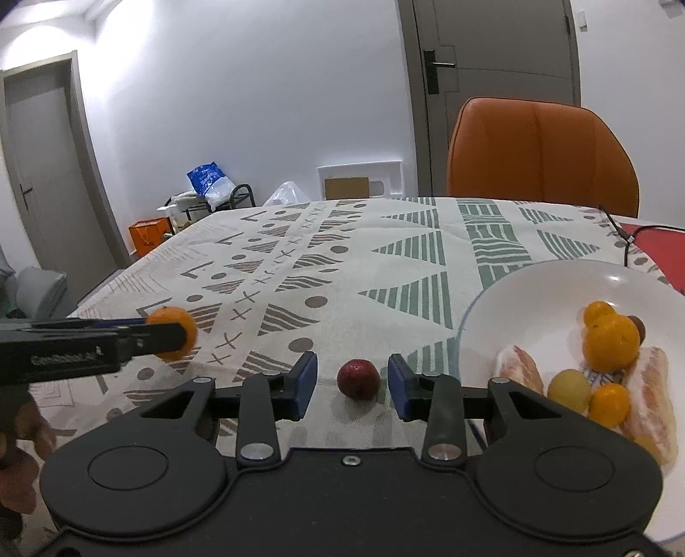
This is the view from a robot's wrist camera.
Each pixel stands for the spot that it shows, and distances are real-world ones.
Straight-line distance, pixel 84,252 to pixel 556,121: 2961 millimetres.
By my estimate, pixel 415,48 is 1197 millimetres from the camera.
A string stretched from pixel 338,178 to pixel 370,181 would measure 170 millimetres.
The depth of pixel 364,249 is 326 millimetres.
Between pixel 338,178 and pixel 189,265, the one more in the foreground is pixel 189,265.
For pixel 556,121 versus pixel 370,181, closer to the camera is pixel 556,121.
